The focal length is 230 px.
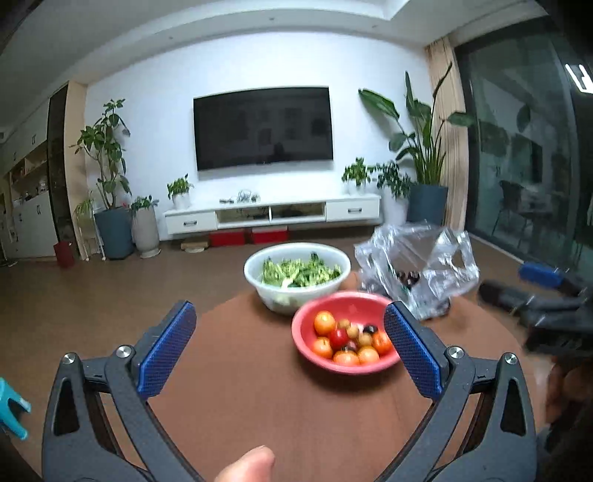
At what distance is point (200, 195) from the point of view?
2.167 m

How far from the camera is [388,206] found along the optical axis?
205.9cm

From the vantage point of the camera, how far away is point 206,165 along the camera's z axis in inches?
81.29

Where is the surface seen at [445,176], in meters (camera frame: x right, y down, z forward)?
(1.758, -0.694, 2.078)

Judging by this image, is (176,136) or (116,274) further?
(176,136)

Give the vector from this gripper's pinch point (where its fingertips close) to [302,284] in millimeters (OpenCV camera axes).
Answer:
(28, 62, 345)

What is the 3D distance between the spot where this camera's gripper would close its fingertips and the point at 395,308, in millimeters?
60

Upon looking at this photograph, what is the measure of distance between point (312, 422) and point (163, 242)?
99.79 inches

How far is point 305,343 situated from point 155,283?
5.368 ft

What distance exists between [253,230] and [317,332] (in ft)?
6.039

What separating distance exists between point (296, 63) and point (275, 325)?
7.941 ft

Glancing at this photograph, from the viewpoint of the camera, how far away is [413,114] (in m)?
1.904

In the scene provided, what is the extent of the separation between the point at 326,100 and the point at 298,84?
0.329 metres

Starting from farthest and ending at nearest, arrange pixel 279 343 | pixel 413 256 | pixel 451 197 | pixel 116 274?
pixel 451 197, pixel 116 274, pixel 413 256, pixel 279 343

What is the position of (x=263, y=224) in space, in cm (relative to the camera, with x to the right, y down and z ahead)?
(-23.7, -12.4, 209.9)

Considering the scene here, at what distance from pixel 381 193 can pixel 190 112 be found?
208.7cm

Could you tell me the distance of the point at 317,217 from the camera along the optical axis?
207.7 cm

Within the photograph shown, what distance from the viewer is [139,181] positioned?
2019mm

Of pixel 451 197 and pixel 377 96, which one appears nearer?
pixel 377 96

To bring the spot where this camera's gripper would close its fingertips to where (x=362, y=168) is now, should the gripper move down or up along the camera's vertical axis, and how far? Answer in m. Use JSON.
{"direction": "up", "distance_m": 0.665}

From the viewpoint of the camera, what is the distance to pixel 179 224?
195.9 centimetres

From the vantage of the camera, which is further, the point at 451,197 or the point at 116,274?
the point at 451,197

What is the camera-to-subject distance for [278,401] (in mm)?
264

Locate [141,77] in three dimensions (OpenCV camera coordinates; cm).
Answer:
(-168.1, -182.2, 169.1)

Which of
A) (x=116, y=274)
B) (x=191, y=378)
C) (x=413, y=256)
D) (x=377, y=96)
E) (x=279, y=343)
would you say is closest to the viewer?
(x=191, y=378)

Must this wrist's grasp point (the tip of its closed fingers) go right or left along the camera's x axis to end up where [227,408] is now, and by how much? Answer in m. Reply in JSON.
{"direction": "left", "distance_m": 0.087}

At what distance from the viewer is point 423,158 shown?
187.0 cm
